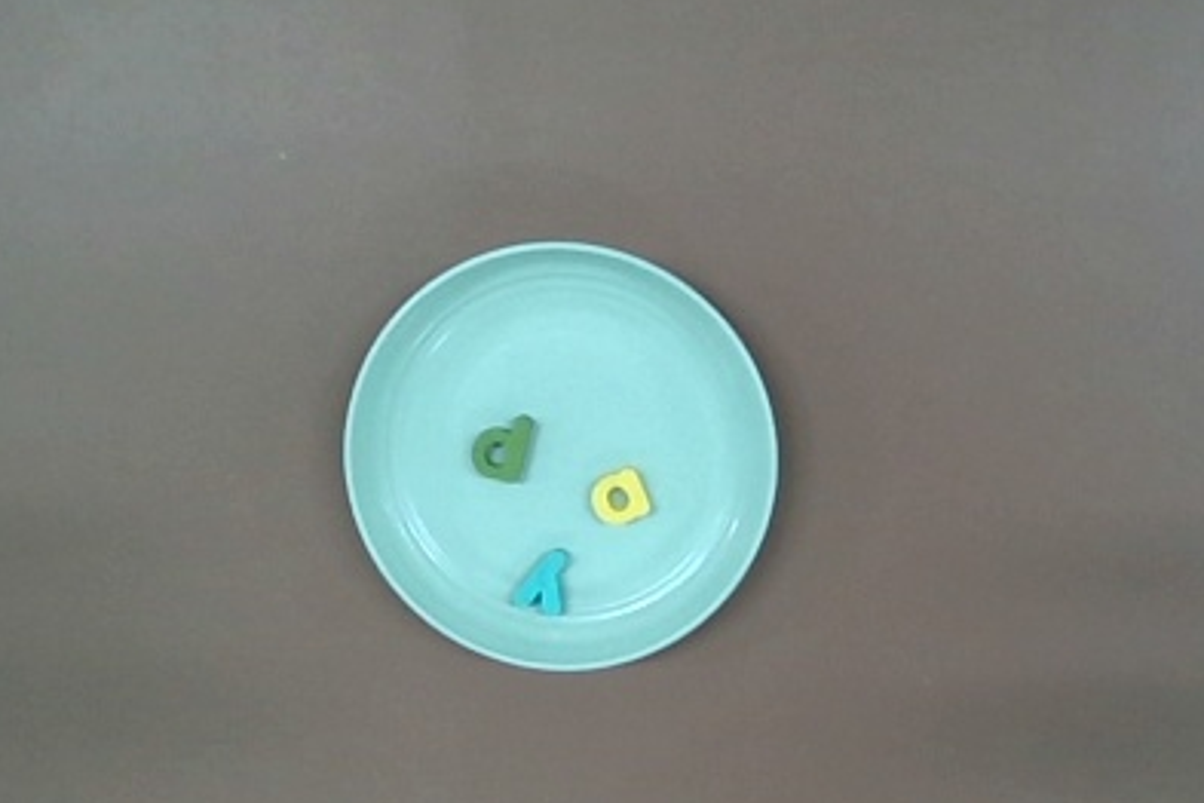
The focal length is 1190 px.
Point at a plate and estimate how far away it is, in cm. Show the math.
Position in the image: (641, 470)
Edge pixels: (344, 456), (776, 456)
Size in pixels = 776 - 344 = 432 px
True size ≈ 19.9 cm
Depth = focal length · true size / size in pixels = 1190 · 19.9 / 432 = 54.8 cm
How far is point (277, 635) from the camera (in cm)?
59.3
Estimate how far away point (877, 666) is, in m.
0.584
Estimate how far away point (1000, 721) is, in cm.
58.8
